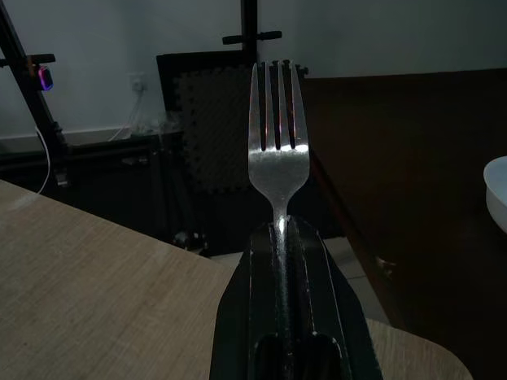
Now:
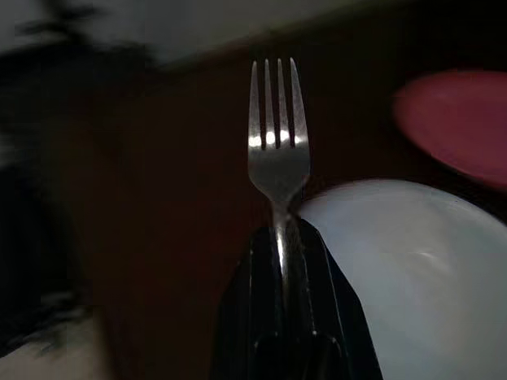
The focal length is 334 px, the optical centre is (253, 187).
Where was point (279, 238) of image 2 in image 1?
on the gripper
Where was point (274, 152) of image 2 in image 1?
moved
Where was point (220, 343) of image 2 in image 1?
on the gripper
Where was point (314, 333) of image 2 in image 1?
on the gripper
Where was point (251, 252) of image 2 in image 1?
on the gripper
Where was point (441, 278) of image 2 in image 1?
out of view
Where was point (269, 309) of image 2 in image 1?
on the gripper
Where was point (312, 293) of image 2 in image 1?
on the gripper
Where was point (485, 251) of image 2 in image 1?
out of view
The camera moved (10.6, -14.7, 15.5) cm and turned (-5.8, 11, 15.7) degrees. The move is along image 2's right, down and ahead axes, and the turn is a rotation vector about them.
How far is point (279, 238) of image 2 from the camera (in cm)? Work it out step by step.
Same point in image 1: it moves with the camera, so can't triangulate
Depth ≈ 9.2 cm
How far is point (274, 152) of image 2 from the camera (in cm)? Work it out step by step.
Same point in image 1: it moved, so can't triangulate
Depth ≈ 12.0 cm
